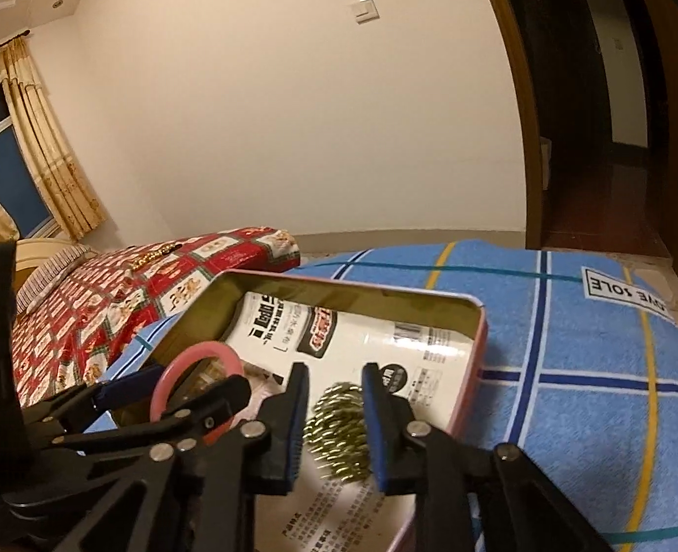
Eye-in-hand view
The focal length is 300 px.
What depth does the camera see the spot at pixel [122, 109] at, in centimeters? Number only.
144.7
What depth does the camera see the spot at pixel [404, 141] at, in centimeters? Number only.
107.4
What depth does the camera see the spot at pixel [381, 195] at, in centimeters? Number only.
128.0
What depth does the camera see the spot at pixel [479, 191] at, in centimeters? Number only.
107.7
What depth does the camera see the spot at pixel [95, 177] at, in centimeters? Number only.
159.2
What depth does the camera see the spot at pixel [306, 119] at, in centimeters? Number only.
116.2
